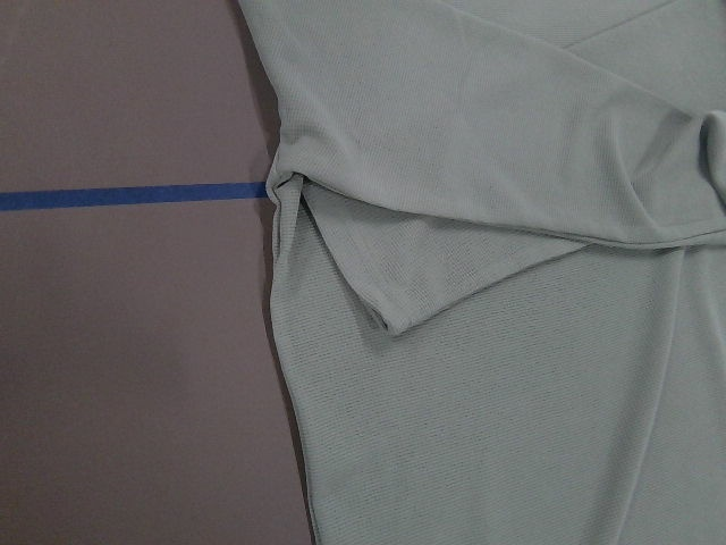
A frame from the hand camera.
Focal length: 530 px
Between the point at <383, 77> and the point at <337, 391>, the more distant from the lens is the point at <383, 77>.
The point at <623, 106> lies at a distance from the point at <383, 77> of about 20.2 centimeters.
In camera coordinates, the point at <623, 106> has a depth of 41.9 centimeters.
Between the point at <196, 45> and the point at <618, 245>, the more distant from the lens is the point at <618, 245>.
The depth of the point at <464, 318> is 34.0 centimeters.
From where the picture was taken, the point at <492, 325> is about 34.5 centimeters away.
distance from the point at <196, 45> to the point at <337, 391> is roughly 22.7 centimeters
